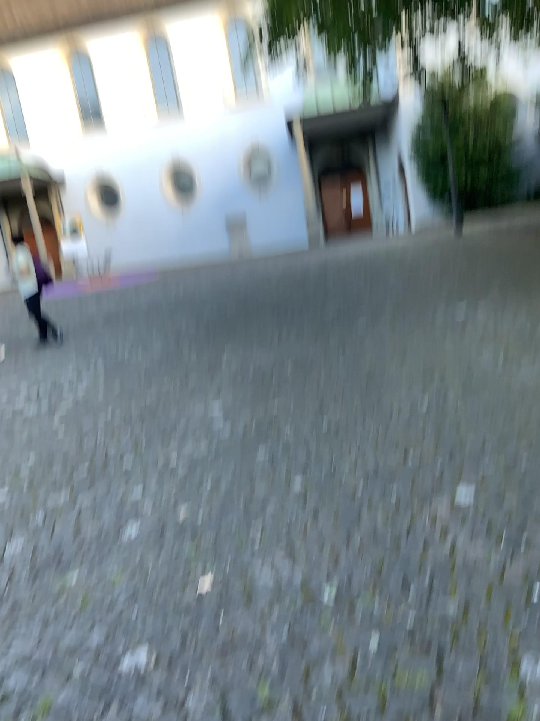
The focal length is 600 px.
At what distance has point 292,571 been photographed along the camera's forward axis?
1988 mm

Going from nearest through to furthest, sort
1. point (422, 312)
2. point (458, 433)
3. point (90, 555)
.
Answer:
point (90, 555) < point (458, 433) < point (422, 312)

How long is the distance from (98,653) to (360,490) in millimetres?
1123

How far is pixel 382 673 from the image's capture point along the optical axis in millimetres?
1514

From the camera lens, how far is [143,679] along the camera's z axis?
165 cm

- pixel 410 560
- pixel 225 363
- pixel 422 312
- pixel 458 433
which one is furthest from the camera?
pixel 422 312

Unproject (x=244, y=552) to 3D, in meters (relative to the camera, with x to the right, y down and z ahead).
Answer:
(-0.09, 0.71, 2.16)

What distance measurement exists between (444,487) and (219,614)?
98cm

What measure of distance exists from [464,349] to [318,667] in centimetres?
263

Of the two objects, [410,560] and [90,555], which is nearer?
[410,560]

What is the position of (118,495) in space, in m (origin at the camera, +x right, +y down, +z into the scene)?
(-0.71, 0.67, 2.83)

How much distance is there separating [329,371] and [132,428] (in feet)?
4.26

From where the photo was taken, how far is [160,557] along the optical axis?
2238 mm

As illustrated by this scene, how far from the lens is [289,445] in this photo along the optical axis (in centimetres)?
297

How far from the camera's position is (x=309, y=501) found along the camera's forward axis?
2.41 m

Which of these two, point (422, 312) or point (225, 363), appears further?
point (422, 312)

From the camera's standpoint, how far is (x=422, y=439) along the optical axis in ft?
8.99

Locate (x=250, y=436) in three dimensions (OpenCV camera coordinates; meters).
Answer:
(-0.10, 0.44, 3.17)

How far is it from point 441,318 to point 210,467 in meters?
2.46

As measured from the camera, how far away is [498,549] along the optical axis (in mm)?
1880

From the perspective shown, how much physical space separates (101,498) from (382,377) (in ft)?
5.78

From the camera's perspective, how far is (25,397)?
468cm
